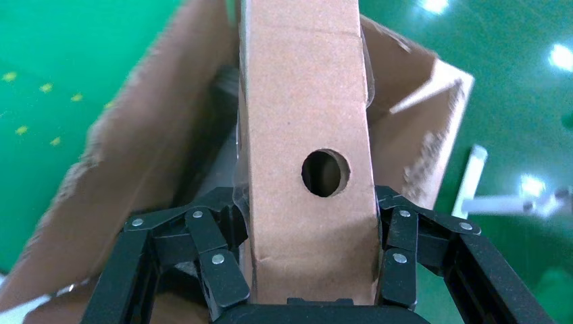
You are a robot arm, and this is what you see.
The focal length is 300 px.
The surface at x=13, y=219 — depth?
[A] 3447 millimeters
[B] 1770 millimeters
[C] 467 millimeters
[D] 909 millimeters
[C]
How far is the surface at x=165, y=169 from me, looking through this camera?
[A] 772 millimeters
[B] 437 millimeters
[B]
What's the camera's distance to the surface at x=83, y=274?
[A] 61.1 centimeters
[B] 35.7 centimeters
[B]
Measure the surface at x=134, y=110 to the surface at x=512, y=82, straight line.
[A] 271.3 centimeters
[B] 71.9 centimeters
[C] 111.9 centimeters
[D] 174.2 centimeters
[B]
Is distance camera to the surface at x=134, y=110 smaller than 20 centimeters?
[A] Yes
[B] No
[B]
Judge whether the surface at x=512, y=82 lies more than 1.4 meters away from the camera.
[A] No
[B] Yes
[A]
